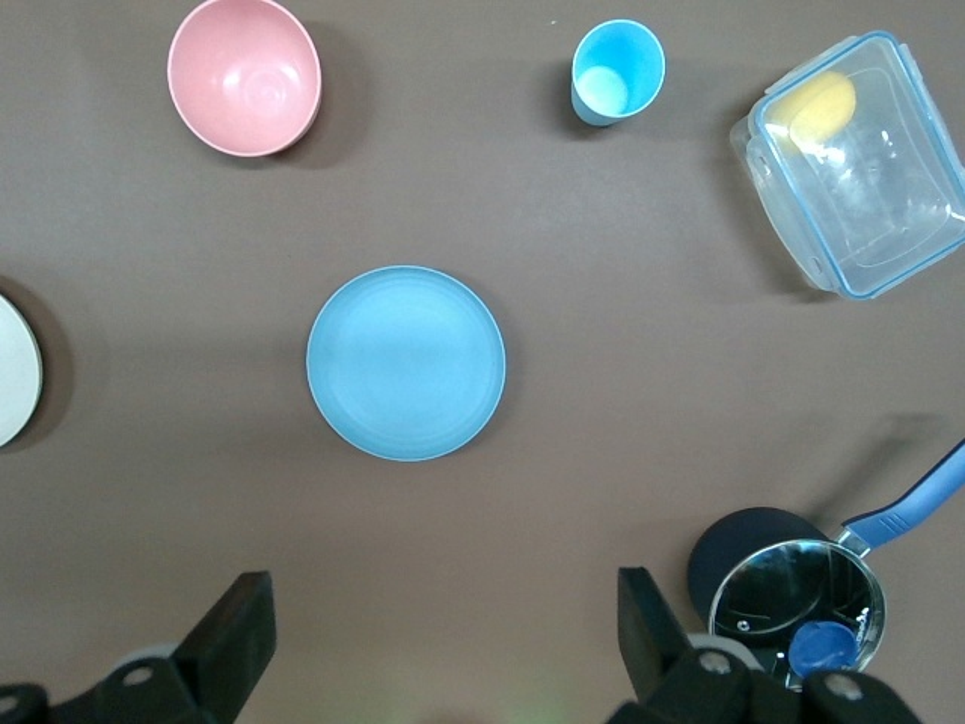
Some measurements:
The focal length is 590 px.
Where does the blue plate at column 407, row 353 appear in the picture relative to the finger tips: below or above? In the picture, the blue plate at column 407, row 353 is above the finger tips.
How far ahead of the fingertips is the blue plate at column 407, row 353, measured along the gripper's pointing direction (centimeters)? It's 44.1 centimeters.
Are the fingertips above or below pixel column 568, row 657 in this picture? The fingertips appear above pixel column 568, row 657 in the picture.
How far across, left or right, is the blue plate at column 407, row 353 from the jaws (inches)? Should be 2.6 inches to the left.
